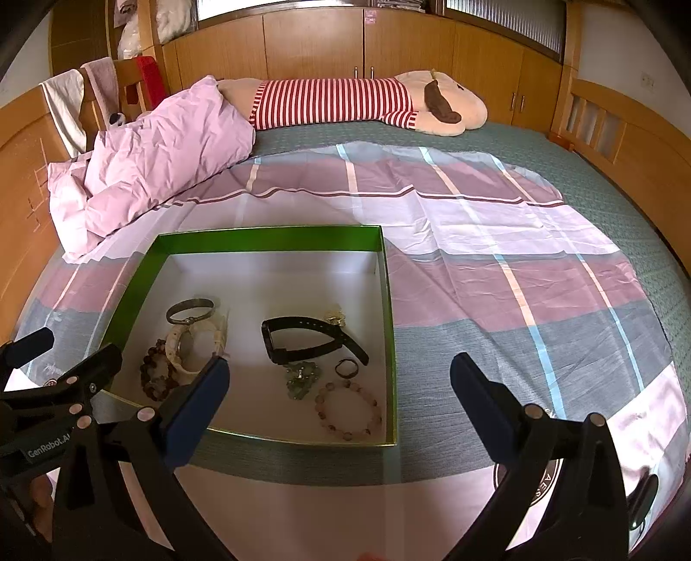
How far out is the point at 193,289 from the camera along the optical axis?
0.311 meters

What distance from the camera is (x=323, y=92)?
710 millimetres

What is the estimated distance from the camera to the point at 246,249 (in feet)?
0.958

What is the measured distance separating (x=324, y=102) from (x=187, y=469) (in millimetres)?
939

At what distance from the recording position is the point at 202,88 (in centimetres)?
48.9

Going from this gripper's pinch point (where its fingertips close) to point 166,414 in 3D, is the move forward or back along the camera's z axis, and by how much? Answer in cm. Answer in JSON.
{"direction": "back", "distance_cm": 6.7}

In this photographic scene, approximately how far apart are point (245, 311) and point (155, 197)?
1.240ft

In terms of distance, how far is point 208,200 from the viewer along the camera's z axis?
0.462m

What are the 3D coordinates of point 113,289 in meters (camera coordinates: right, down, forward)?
(-0.368, 0.014, 0.311)

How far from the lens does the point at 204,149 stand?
0.473m

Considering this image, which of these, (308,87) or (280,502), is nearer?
(280,502)

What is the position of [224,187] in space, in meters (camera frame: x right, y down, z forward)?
(-0.244, -0.195, 0.493)

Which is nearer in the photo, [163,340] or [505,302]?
[163,340]

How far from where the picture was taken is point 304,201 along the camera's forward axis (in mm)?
427

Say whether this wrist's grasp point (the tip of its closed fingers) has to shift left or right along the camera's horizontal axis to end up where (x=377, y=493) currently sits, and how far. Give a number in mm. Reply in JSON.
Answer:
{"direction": "right", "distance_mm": 28}

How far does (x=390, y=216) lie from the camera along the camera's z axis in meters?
0.405

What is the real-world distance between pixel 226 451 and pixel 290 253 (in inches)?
8.62

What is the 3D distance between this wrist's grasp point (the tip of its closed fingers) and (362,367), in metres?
0.124

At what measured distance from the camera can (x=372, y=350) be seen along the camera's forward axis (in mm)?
254

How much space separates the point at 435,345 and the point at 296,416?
0.154 metres

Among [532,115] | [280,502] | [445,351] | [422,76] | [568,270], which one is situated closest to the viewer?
[280,502]

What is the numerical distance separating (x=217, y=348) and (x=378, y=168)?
448 mm

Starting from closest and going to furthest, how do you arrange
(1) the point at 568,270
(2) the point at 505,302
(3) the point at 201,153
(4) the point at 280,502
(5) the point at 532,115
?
(4) the point at 280,502, (2) the point at 505,302, (1) the point at 568,270, (3) the point at 201,153, (5) the point at 532,115

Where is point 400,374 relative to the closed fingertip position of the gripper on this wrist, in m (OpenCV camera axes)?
(0.054, 0.053, 0.110)

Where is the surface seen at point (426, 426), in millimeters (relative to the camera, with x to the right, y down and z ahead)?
(75, 130, 204)

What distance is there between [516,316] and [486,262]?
0.093 meters

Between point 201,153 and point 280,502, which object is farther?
point 201,153
